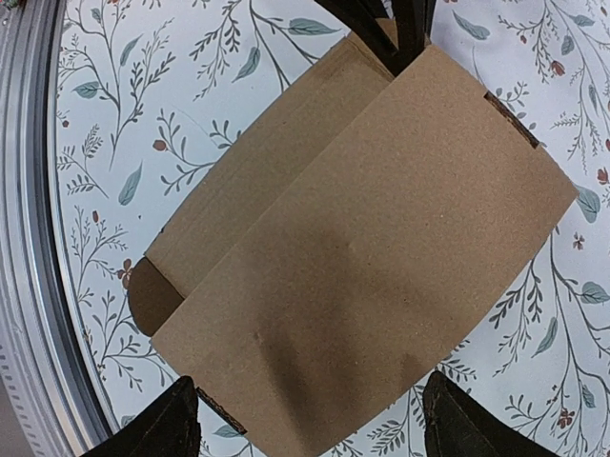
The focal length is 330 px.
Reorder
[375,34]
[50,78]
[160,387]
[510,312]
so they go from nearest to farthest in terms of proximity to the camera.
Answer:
[375,34], [510,312], [160,387], [50,78]

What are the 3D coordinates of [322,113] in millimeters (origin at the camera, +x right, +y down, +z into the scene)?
(9, -62, 171)

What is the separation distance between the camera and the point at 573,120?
0.153 metres

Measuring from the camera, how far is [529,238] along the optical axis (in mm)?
109

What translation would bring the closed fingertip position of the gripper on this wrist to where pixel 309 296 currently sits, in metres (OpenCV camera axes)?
(0.000, -0.026, 0.028)

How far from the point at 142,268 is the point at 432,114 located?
175mm

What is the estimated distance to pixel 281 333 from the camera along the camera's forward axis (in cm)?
12.3

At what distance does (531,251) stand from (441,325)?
0.156 feet

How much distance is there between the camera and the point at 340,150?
12.1 centimetres

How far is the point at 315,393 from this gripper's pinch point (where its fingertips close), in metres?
0.032

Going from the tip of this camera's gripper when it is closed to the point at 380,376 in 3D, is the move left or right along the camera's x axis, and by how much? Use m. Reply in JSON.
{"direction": "right", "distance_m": 0.028}

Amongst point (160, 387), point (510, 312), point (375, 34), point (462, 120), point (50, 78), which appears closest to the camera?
point (462, 120)

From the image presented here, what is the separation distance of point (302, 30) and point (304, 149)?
81 mm

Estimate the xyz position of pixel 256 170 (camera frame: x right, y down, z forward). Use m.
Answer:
(-0.027, -0.031, 0.175)

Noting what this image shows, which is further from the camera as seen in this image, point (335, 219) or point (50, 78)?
point (50, 78)

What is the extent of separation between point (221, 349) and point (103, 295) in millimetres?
125

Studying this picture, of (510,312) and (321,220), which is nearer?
(321,220)

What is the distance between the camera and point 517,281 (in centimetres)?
15.8

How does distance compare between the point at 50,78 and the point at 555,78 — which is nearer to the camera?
the point at 555,78

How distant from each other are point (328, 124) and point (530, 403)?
0.215 m

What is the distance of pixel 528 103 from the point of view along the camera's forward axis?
15.7cm

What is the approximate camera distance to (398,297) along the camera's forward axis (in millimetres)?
117

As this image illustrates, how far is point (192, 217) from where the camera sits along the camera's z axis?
18.1 centimetres

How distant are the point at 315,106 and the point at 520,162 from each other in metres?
0.110

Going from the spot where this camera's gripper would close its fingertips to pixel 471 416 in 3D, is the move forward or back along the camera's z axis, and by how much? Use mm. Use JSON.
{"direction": "back", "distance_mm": 30}

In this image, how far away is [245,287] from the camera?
0.410ft

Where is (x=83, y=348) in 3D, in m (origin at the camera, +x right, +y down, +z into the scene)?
(-0.188, 0.103, 0.216)
